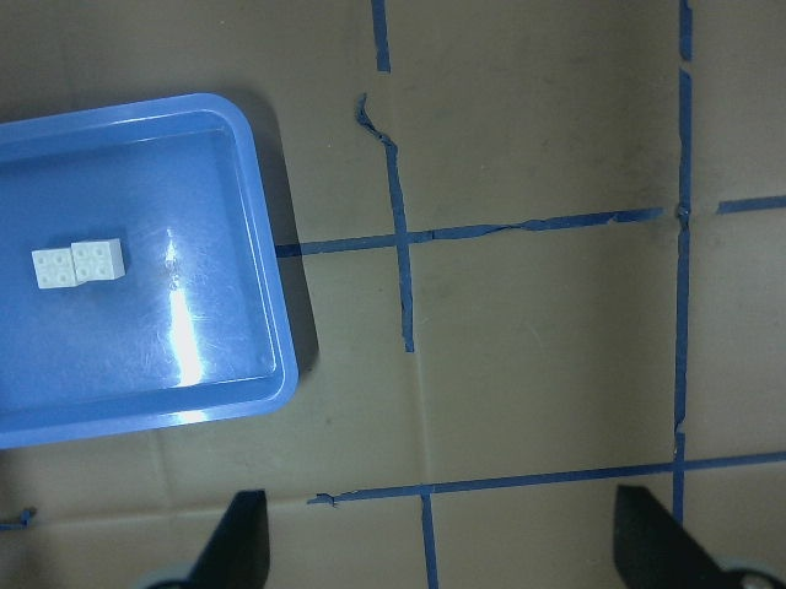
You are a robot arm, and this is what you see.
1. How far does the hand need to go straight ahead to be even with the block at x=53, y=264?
approximately 0.318 metres
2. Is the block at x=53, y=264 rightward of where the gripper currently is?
no
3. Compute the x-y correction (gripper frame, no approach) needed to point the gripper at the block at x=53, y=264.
left: 0.296 metres, up: 0.048 metres
